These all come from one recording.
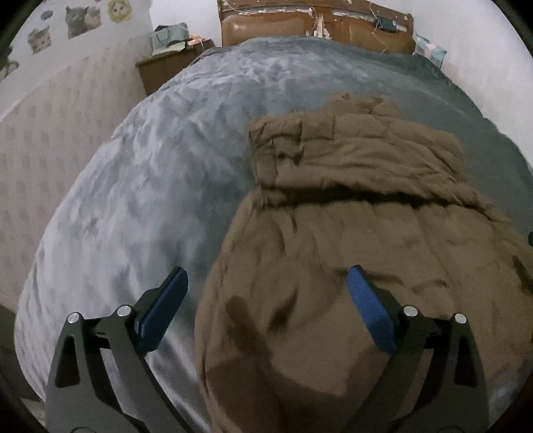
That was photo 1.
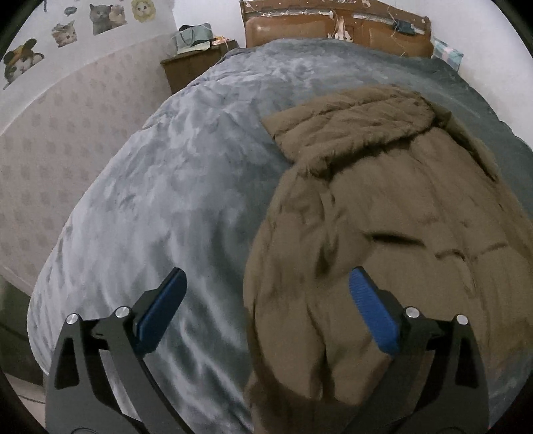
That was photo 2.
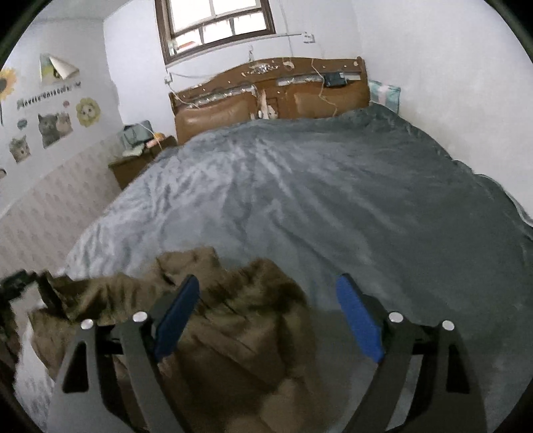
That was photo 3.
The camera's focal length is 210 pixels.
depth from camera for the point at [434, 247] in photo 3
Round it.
35 cm.
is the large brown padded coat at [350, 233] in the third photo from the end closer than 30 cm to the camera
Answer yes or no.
Yes.
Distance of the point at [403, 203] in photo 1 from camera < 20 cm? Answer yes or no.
No.
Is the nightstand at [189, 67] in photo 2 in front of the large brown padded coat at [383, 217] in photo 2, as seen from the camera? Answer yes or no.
No.
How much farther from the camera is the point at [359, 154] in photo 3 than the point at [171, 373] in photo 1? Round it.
66 cm.
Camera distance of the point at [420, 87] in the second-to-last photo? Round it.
54 cm.
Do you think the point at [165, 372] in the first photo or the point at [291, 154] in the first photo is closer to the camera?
The point at [165, 372] in the first photo.
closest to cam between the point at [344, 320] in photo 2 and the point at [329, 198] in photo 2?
The point at [344, 320] in photo 2.
